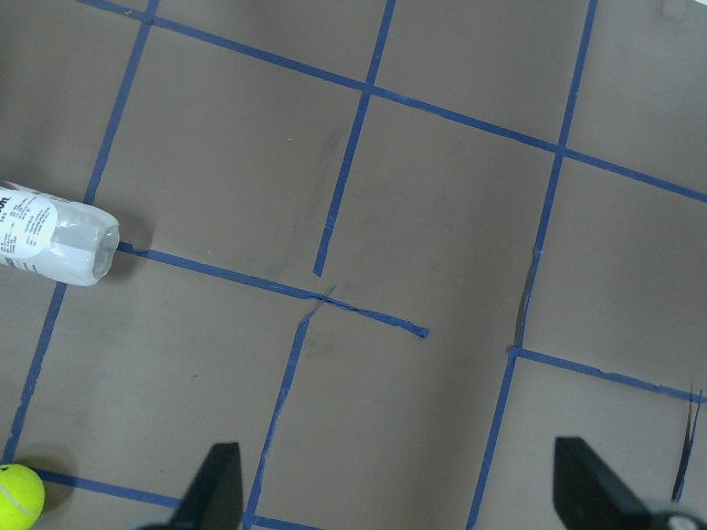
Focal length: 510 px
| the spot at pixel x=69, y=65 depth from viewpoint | 52 centimeters |
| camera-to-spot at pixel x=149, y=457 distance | 52 centimeters |
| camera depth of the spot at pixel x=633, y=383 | 60 centimeters |
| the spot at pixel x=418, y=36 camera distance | 58 centimeters |
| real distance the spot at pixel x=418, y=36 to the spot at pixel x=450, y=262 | 26 centimeters |
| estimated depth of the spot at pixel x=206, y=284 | 54 centimeters |
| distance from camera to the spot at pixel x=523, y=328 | 58 centimeters |
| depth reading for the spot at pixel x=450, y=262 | 57 centimeters |
